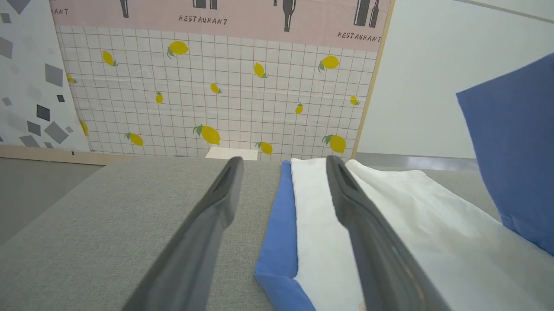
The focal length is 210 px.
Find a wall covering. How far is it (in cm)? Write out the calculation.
Location: (202, 74)
Opposite edges: (69, 80), (370, 80)
Apparent size = 370 - 69 = 301 px
Physical size ~ 126.2 cm
Depth = focal length * physical size / apparent size = 210 * 126.2 / 301 = 88.0 cm
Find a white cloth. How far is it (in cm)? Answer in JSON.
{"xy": [489, 270], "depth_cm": 25.2}
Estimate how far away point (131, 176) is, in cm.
39.8
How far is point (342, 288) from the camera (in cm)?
22.4
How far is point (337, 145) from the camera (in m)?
1.007
